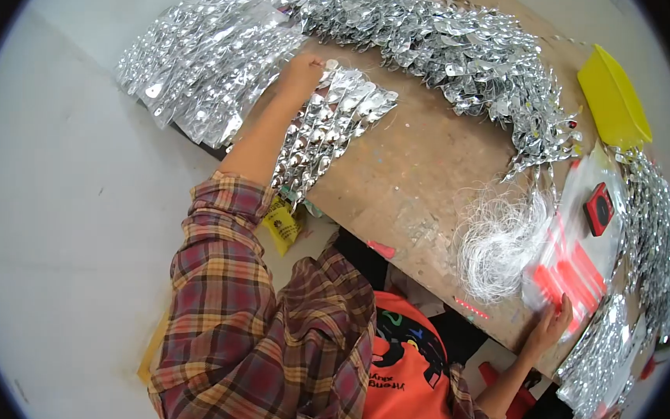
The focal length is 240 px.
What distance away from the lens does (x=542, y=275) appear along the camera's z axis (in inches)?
12.48

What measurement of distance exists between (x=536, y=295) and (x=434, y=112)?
1.392 ft

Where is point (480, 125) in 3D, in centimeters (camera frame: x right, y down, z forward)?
(30.0, -17.2, 40.4)

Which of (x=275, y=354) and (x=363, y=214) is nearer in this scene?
(x=275, y=354)

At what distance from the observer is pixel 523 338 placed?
1.031 feet

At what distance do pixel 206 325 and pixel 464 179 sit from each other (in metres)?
0.441

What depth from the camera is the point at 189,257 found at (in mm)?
202

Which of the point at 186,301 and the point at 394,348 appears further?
the point at 394,348

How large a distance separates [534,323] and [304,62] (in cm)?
65.6

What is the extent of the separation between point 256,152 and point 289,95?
9.2 cm

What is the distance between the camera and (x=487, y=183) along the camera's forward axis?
0.386m

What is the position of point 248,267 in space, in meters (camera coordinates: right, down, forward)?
(-0.085, 0.057, 0.219)

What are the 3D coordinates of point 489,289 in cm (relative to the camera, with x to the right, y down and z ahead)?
(27.7, 14.3, 34.5)

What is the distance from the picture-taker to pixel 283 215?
3.313 ft

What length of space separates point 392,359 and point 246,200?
25.9 cm

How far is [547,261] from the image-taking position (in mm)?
322

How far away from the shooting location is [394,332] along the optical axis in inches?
12.88

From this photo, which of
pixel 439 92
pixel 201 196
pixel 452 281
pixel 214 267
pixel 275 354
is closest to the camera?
pixel 275 354

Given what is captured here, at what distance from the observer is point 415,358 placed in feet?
0.860

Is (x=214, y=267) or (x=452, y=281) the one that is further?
(x=452, y=281)

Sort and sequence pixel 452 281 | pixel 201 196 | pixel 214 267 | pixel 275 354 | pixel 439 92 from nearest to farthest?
pixel 275 354
pixel 214 267
pixel 201 196
pixel 452 281
pixel 439 92

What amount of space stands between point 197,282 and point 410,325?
34.7 centimetres

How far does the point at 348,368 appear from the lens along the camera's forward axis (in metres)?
0.162
